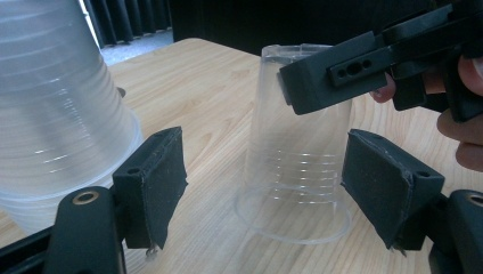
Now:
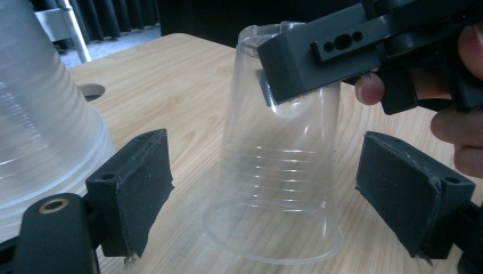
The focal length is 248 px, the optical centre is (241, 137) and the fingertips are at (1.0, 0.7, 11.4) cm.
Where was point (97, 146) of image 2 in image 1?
[133, 145]
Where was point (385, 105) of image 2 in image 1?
[396, 102]
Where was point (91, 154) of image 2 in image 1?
[129, 152]
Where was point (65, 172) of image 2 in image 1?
[108, 168]
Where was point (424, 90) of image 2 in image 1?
[435, 86]
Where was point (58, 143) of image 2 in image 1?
[103, 142]
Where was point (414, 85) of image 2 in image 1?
[424, 83]
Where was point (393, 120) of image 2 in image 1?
[406, 117]
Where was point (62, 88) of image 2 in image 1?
[105, 90]
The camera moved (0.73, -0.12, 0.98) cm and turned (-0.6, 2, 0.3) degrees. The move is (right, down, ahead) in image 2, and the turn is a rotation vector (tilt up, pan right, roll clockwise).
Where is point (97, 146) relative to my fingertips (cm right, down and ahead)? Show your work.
Same point in image 1: (133, 145)
Lens distortion: small
With the camera's turn undone = (133, 145) rotated by (0.6, -2, -0.3) degrees = (123, 143)
Disparity in x = 123 - 97 = 26 px
Pixels from centre = 123 - 241 = -118 px
Depth = (focal length * move right - pixels from centre * move ahead) / disparity = (248 * 0.73 - (-118) * 0.98) / 26 = (181.04 - (-115.64)) / 26 = 296.68 / 26 = 11.4 cm
Right of the camera = (x - centre x) * depth / focal length = (97 - 241) * 11.4 / 248 = -6.6 cm
Down from the camera = (y - centre y) * depth / focal length = (146 - 137) * 11.4 / 248 = 0.4 cm
Offset = (right, down, depth) - fingertips = (-6.6, 0.4, 11.4) - (1.0, 0.7, 11.4) = (-7.6, -0.3, 0.0) cm
Would the fingertips close on that exact spot? no
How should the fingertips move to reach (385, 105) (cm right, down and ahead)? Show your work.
Same point in image 1: (396, 102)
Lens distortion: small
With the camera's turn undone = (396, 102) rotated by (0.6, -2, -0.3) degrees = (384, 99)
Disparity in y = 99 - 105 = -6 px, too small to triangulate
Depth by eye: about 14.5 cm
Right of the camera = (x - centre x) * depth / focal length = (385 - 241) * 14.5 / 248 = 8.4 cm
Down from the camera = (y - centre y) * depth / focal length = (105 - 137) * 14.5 / 248 = -1.9 cm
Offset = (right, down, depth) - fingertips = (8.4, -1.9, 14.5) - (1.0, 0.7, 11.4) = (7.4, -2.6, 3.1) cm
Would the fingertips close on that exact spot? no
